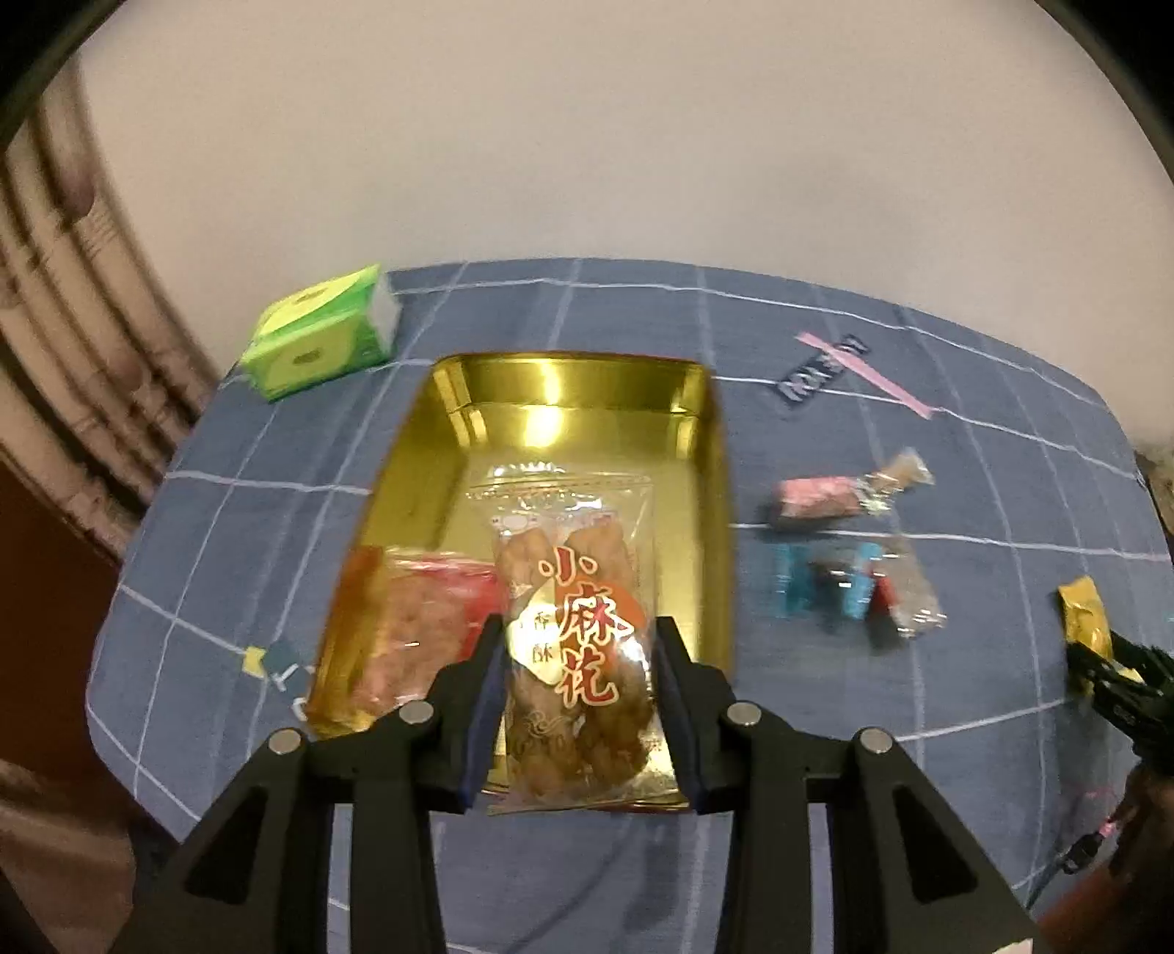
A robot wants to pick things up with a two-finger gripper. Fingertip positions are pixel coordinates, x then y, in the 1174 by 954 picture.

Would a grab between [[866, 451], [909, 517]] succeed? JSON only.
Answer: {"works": true}

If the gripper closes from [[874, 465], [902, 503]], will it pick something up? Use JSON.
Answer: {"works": true}

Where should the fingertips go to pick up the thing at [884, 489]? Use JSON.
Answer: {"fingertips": [[867, 446], [920, 513]]}

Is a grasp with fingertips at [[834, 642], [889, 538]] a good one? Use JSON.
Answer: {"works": true}

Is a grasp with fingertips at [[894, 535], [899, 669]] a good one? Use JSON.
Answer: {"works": true}

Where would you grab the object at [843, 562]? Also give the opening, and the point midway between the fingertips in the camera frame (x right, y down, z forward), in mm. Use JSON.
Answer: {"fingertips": [[864, 647], [875, 536]], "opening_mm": 71, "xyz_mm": [164, 46, 211]}

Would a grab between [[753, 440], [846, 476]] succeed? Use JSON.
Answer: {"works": false, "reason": "misses"}

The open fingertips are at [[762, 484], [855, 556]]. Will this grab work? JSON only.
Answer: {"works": false, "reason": "blocked"}

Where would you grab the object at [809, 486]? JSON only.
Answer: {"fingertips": [[746, 514], [864, 520]]}

